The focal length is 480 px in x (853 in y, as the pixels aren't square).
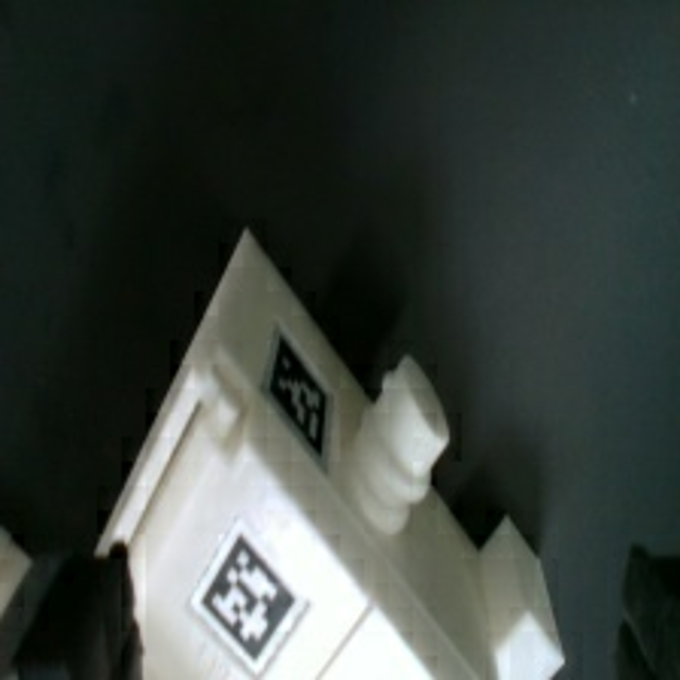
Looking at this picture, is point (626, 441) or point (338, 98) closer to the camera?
point (338, 98)

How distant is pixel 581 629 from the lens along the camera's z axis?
8.25 inches

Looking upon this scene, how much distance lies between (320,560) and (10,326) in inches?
5.37

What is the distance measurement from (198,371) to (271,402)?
23mm

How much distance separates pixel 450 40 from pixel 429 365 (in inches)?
2.57

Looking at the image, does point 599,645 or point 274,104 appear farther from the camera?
point 599,645

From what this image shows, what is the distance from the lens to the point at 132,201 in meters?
0.168

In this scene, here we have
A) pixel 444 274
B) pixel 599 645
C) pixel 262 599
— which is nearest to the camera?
pixel 262 599

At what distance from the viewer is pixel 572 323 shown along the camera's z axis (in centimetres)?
17.3

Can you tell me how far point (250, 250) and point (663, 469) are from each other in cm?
16.4

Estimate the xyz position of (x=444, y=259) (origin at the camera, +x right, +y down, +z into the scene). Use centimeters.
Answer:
(3.5, -1.5, 16.9)

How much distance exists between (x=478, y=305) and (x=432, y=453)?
44mm

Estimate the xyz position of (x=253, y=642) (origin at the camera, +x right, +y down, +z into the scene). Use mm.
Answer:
(-27, 51, 142)

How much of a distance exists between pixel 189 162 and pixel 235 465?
0.070 meters

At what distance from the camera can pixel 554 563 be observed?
0.658 ft

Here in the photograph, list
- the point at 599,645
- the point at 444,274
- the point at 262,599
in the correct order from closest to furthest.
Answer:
the point at 262,599 < the point at 444,274 < the point at 599,645

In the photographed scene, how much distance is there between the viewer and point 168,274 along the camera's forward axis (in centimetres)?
17.5

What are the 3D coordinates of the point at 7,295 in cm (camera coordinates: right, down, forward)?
(-12.7, -0.8, 18.0)

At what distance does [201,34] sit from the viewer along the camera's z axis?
0.153m

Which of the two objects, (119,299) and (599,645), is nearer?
(119,299)

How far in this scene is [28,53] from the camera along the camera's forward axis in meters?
0.157

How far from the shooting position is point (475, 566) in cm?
19.2

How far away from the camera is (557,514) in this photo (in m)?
0.194
